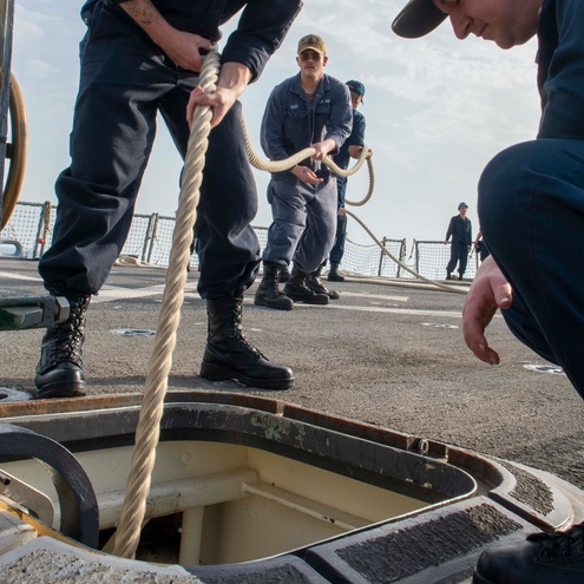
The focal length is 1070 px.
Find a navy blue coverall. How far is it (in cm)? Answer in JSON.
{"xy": [138, 76], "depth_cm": 288.7}
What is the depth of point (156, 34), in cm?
288.5
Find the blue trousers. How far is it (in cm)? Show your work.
Pixel: (124, 164)
Endpoints: (98, 39), (202, 296)
Apparent size = √((202 − 98)² + (296 − 39)²) = 277 px
Actual size ≈ 74.4 cm
Depth = focal length × actual size ÷ apparent size = 1070 × 74.4 ÷ 277 = 287.4 cm
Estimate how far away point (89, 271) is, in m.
2.743
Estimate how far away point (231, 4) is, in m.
3.133
